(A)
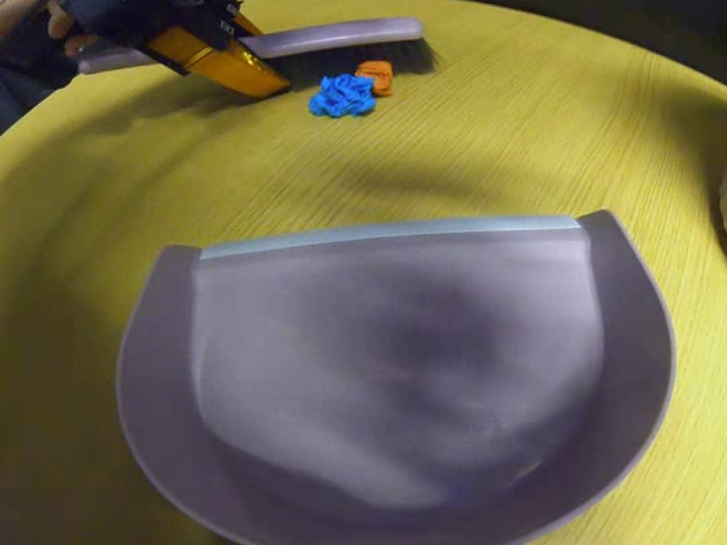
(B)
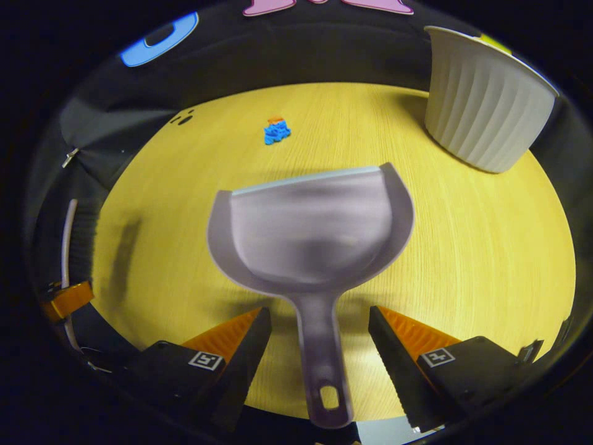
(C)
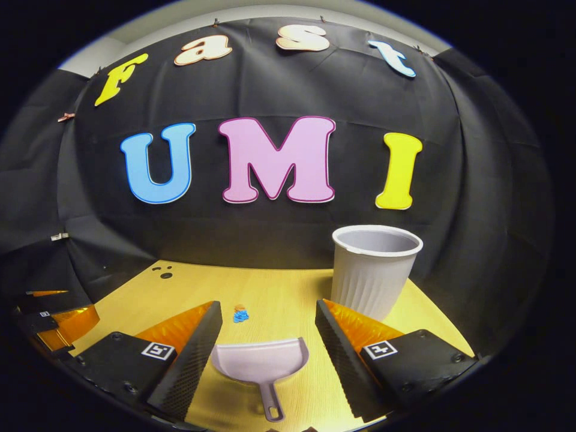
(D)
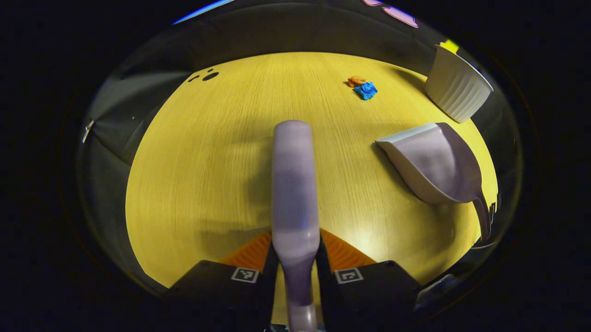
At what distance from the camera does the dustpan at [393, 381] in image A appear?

Approximately 158 mm.

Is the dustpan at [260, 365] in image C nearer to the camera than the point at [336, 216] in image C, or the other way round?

The dustpan at [260, 365] in image C.

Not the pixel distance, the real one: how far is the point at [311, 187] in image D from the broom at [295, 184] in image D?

Approximately 13 mm.

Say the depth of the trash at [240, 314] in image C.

Approximately 445 mm.

